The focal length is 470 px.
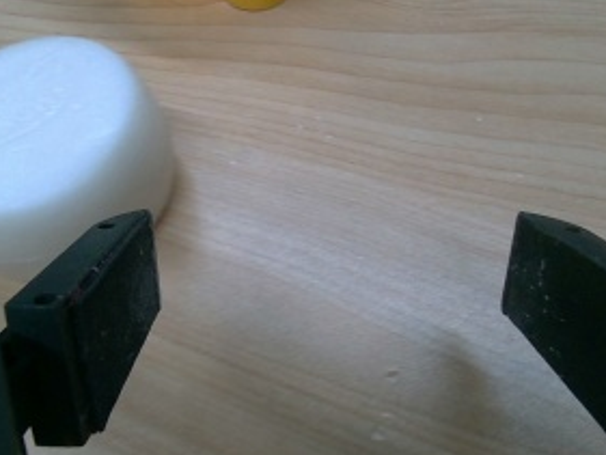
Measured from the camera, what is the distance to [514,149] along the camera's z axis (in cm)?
14.6

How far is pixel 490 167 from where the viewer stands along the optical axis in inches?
5.65

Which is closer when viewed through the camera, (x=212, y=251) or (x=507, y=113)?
(x=212, y=251)

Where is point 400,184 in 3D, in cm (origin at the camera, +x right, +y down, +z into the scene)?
(2.9, -1.3, 14.1)

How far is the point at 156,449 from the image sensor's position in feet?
0.35

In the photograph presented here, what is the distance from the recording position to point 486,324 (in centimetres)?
11.9

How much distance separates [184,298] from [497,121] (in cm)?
11.2

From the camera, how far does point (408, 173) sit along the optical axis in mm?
143

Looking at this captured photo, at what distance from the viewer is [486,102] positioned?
0.16 meters

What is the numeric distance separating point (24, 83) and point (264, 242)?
0.08 metres

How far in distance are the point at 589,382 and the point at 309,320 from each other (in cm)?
6.4

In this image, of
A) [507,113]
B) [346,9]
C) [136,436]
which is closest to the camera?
[136,436]

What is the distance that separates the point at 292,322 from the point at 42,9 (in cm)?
17.6

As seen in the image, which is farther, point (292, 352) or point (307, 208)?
point (307, 208)

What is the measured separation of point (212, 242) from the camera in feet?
0.44

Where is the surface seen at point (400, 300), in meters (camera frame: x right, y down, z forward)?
(0.025, 0.019, 0.123)

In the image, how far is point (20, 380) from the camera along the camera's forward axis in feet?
0.20
